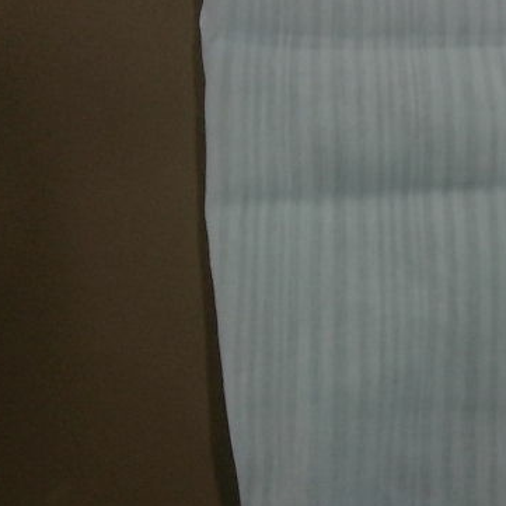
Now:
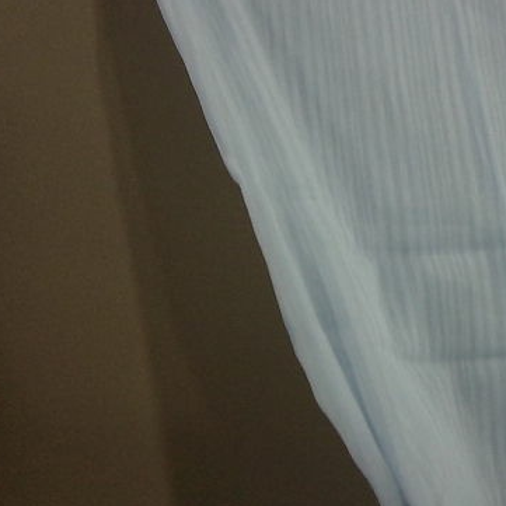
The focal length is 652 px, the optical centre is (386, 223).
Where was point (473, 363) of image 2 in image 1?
out of view
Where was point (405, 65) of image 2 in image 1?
out of view
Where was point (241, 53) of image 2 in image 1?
out of view
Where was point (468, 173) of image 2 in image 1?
out of view
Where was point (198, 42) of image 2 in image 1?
out of view
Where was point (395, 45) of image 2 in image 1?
out of view
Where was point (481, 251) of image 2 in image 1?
out of view
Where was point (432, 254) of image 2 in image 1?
out of view
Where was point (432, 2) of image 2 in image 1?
out of view
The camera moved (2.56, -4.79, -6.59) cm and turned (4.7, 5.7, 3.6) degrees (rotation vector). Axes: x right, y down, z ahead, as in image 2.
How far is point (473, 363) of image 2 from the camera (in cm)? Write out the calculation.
Same point in image 1: out of view, so can't triangulate
Estimated depth ≈ 24.2 cm
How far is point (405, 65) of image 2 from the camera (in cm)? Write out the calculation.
Same point in image 1: out of view, so can't triangulate
Estimated depth ≈ 26.8 cm
